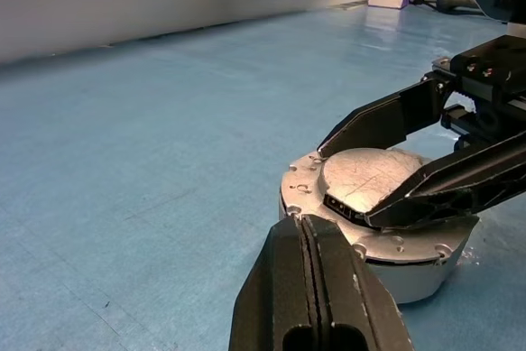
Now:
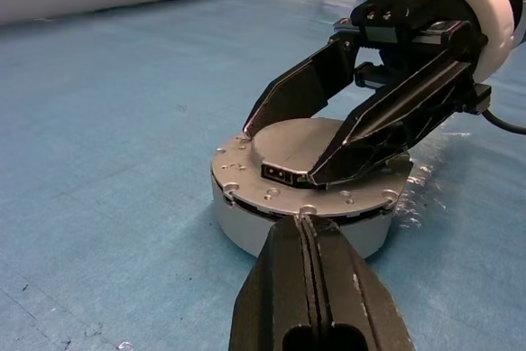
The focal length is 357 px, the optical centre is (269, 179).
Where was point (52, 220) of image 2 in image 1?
[126, 241]
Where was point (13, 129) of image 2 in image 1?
[86, 152]
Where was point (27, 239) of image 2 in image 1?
[105, 258]
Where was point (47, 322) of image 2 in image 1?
[128, 339]
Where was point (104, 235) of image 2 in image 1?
[173, 257]
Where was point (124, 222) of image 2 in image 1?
[190, 245]
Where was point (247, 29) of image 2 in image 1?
[294, 54]
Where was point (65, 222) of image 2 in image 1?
[137, 243]
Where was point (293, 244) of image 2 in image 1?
on the gripper
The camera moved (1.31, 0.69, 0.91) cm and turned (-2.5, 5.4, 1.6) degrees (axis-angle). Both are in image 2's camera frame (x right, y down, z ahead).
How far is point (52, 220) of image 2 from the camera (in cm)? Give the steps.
In image 1: (126, 241)
Lens distortion: small
With the camera's turn undone = (126, 241) rotated by (2.5, -5.4, -1.6) degrees = (88, 232)
Parallax in x = 88 - 52 = 36 px
Pixels from centre = 88 - 269 = -181 px
Depth = (focal length * move right - pixels from centre * move ahead) / parallax = (357 * 1.31 - (-181) * 0.91) / 36 = (467.67 - (-164.71)) / 36 = 632.38 / 36 = 17.6 cm
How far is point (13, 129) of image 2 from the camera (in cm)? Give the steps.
In image 1: (86, 152)
Lens distortion: too large to triangulate
Depth: about 23.6 cm
